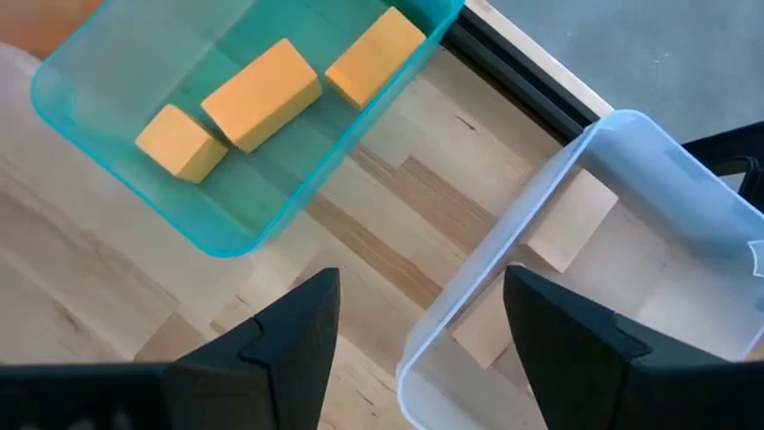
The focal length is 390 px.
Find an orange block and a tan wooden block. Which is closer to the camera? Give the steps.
Orange block: at (271, 90), depth ≈ 21.7 cm
Tan wooden block: at (579, 208), depth ≈ 23.9 cm
Compare the depths: 21.7 < 23.9
Closer to the camera: orange block
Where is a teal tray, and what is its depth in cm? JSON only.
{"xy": [155, 51], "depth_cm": 22.6}
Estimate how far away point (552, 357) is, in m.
0.080
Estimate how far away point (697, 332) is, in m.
0.255
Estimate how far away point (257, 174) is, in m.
0.244
